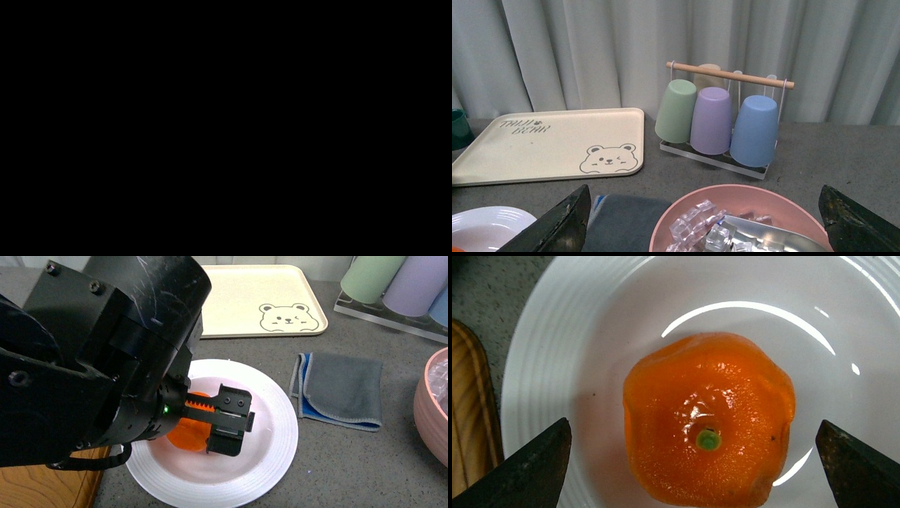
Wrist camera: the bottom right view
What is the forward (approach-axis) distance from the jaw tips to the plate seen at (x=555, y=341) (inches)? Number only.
1.9

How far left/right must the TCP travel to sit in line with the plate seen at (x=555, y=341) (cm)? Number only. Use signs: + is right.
-6.0

